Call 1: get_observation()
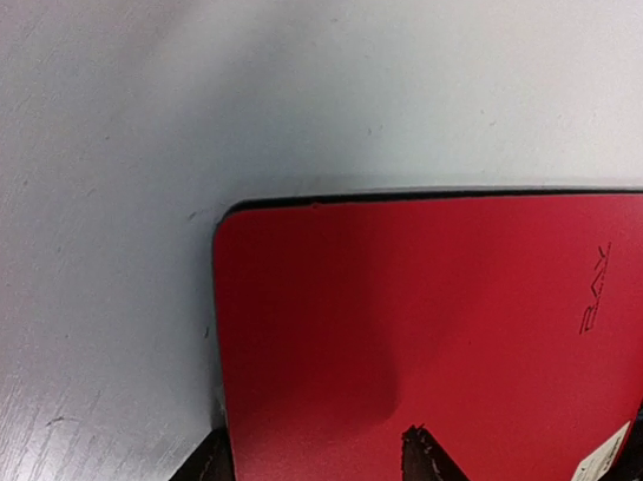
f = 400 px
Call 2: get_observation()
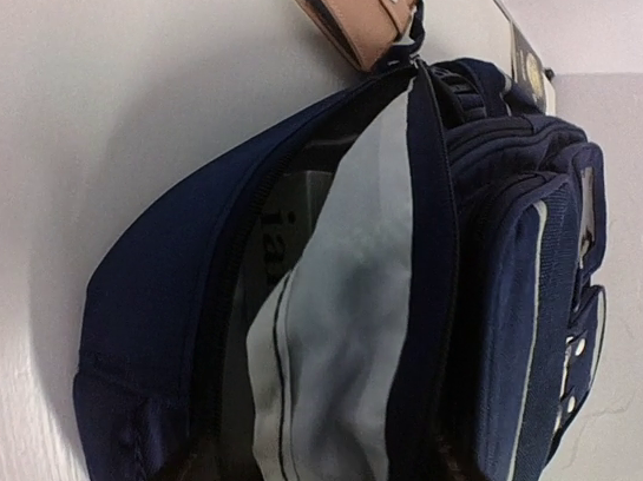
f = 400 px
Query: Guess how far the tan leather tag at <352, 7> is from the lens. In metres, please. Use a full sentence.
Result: The tan leather tag at <352, 7> has a depth from the camera of 0.204 meters.
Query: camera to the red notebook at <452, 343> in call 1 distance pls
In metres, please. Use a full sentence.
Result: The red notebook at <452, 343> in call 1 has a depth from the camera of 0.101 meters.
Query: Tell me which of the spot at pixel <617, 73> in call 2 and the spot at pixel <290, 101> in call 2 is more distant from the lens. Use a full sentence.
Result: Between the spot at pixel <617, 73> in call 2 and the spot at pixel <290, 101> in call 2, the greater distance from the camera belongs to the spot at pixel <617, 73> in call 2.
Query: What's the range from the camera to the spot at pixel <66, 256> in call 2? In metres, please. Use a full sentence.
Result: In camera coordinates, the spot at pixel <66, 256> in call 2 has a depth of 0.133 meters.
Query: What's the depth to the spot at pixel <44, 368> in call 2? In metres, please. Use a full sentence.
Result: The distance between the lens and the spot at pixel <44, 368> in call 2 is 0.127 meters.
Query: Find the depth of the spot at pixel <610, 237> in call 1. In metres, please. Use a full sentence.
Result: The camera depth at the spot at pixel <610, 237> in call 1 is 0.128 meters.
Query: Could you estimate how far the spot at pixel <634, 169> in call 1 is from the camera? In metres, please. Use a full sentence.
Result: The spot at pixel <634, 169> in call 1 is at a depth of 0.145 meters.
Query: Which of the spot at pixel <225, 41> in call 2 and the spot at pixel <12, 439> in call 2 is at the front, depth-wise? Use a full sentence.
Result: Between the spot at pixel <225, 41> in call 2 and the spot at pixel <12, 439> in call 2, the one more in the foreground is the spot at pixel <12, 439> in call 2.
